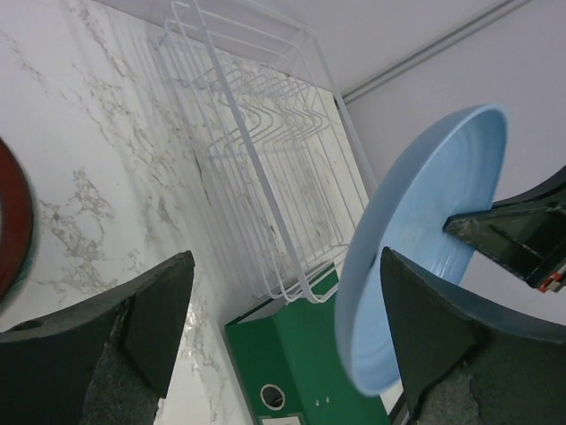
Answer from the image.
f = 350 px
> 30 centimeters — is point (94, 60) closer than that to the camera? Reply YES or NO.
NO
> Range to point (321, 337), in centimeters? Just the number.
45.4
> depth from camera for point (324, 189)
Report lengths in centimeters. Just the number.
71.4
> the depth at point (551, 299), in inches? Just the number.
28.9
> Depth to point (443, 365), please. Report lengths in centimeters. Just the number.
8.6
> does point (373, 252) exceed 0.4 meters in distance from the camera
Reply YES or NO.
NO
